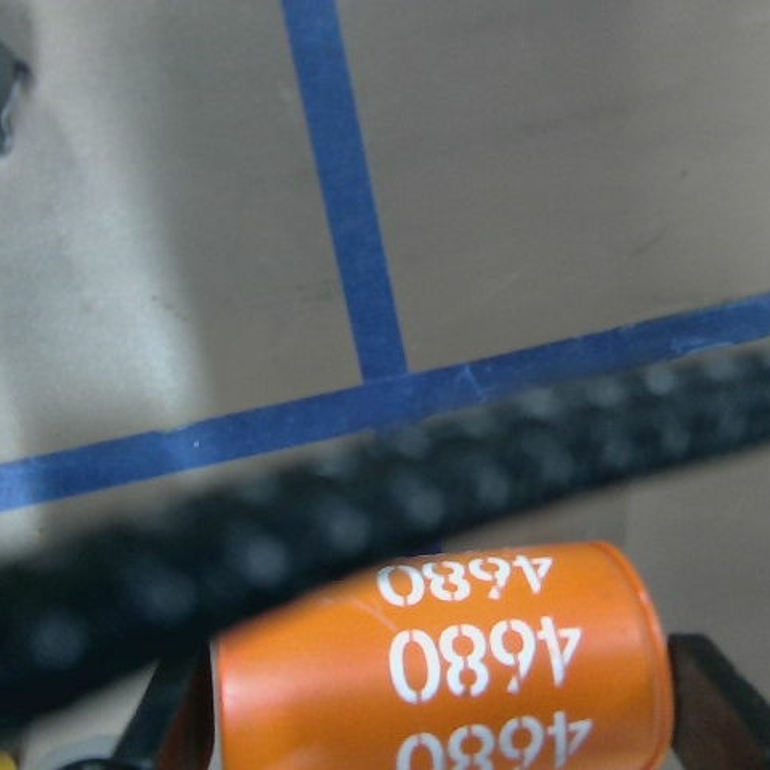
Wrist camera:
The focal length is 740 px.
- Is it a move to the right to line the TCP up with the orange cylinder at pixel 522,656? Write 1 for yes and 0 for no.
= 1
